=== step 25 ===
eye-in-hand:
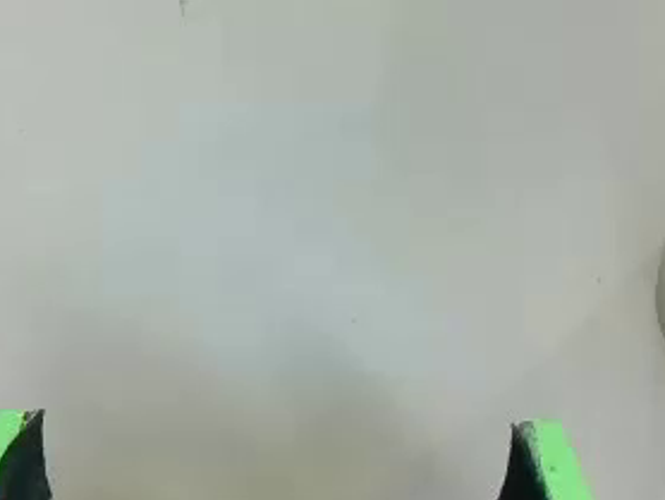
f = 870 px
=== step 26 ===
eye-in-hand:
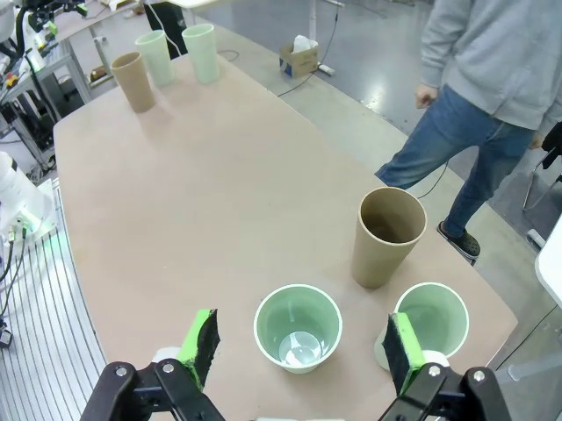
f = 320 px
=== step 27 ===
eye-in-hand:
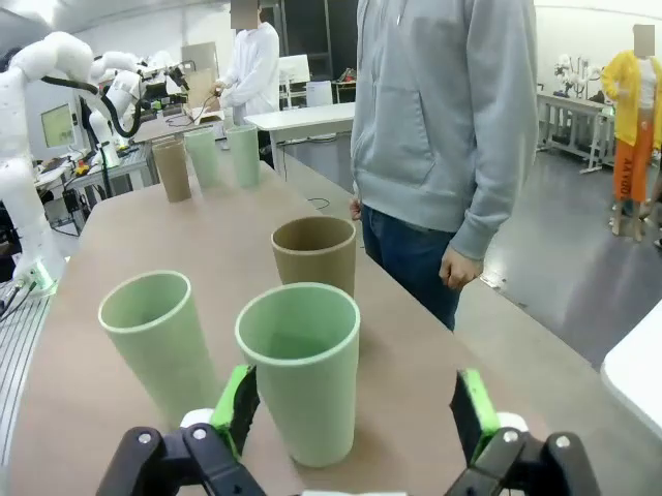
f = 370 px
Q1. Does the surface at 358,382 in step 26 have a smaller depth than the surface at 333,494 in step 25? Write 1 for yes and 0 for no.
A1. 0

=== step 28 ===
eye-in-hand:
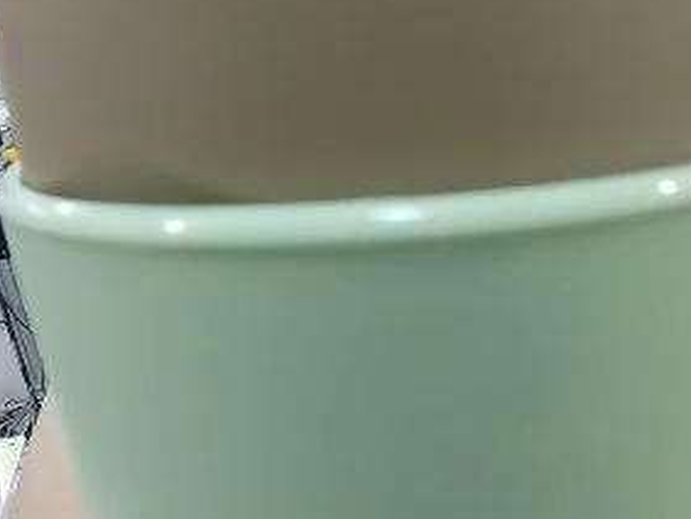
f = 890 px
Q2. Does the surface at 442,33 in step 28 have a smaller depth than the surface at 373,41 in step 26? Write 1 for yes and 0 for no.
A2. 1

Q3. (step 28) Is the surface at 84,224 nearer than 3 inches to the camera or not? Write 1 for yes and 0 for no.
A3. 1

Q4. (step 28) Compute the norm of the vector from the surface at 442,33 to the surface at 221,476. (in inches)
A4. 1.4

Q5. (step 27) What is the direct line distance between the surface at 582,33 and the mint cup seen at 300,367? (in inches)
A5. 216.8

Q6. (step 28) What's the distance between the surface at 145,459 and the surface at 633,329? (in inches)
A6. 1.5

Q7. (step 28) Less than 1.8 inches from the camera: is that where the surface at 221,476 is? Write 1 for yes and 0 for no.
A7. 0

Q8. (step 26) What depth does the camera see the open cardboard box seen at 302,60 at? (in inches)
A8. 90.6

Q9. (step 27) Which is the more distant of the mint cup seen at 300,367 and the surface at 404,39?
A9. surface at 404,39

